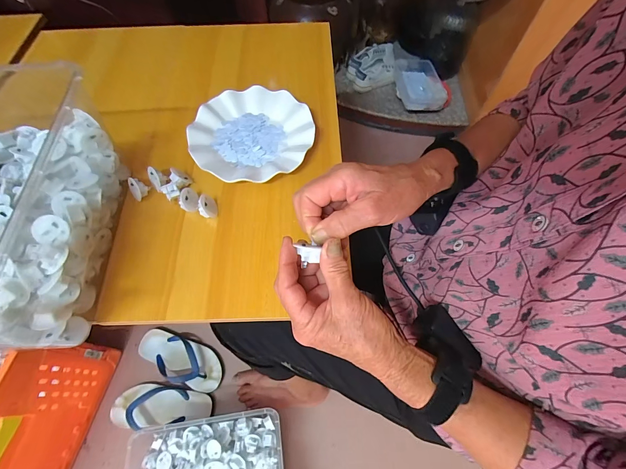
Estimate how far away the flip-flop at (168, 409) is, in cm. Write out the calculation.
Opposite edges: (109, 416), (212, 397)
Physical size ≈ 25.6 cm
Size in pixels = sqrt((212 - 109)^2 + (416 - 397)^2) = 105 px
Focal length ≈ 300 px
Depth = focal length * physical size / size in pixels = 300 * 25.6 / 105 = 73.1 cm
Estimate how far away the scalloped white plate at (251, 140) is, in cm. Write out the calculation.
Opposite edges: (186, 134), (315, 134)
Physical size ≈ 19.8 cm
Size in pixels = 315 - 186 = 129 px
Depth = focal length * physical size / size in pixels = 300 * 19.8 / 129 = 46.0 cm
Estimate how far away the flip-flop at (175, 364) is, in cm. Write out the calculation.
Opposite edges: (138, 345), (224, 374)
Physical size ≈ 23.2 cm
Size in pixels = sqrt((224 - 138)^2 + (374 - 345)^2) = 91 px
Depth = focal length * physical size / size in pixels = 300 * 23.2 / 91 = 76.5 cm
